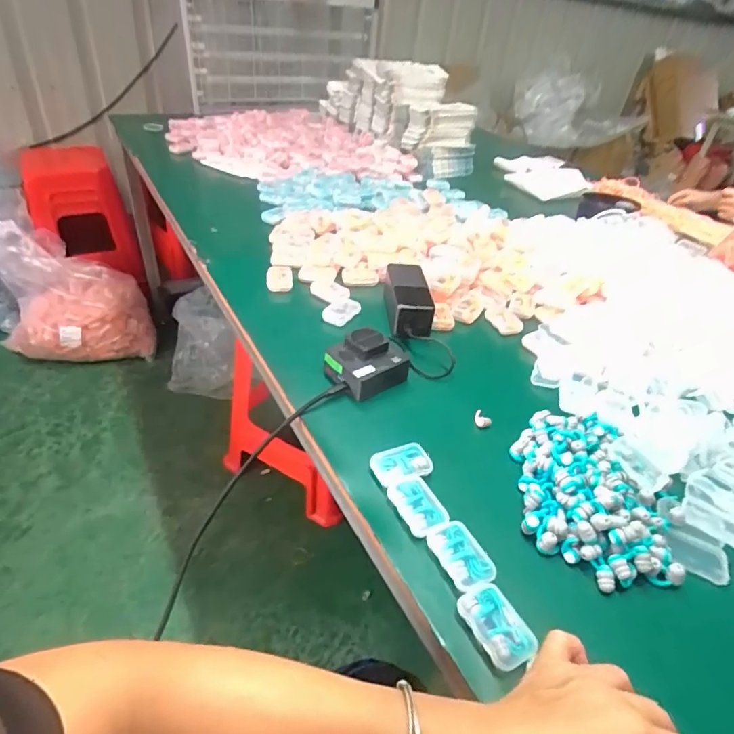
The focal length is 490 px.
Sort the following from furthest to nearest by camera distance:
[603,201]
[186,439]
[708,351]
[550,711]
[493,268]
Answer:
[186,439] → [603,201] → [493,268] → [708,351] → [550,711]

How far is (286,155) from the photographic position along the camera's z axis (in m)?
1.168

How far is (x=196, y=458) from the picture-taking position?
4.546 feet

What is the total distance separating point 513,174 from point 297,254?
737 millimetres

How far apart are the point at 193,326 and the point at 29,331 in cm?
54.3

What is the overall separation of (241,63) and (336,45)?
31.0 centimetres

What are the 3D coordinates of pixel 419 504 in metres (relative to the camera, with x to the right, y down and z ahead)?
(0.046, 0.120, 0.423)

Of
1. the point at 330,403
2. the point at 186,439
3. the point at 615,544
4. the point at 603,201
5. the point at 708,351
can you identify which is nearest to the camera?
the point at 615,544

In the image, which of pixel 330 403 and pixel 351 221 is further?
pixel 351 221

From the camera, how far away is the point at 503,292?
74.8 centimetres

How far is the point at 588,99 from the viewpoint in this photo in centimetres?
242.2

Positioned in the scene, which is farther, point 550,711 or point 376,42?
point 376,42

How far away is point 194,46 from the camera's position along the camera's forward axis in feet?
4.844

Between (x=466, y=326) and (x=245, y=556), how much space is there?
0.861 m

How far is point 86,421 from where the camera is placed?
4.852 feet

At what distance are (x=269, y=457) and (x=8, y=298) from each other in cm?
128.0

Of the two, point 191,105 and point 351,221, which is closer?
point 351,221

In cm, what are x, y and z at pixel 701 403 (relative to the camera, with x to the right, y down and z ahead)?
(39.3, 4.3, 57.1)

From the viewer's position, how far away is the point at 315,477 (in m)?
1.235

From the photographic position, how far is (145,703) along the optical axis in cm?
24.4

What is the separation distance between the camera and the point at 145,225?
2.013m

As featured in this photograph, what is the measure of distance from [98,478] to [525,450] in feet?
4.063

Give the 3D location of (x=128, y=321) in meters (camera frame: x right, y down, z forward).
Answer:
(-0.841, -0.159, 1.715)
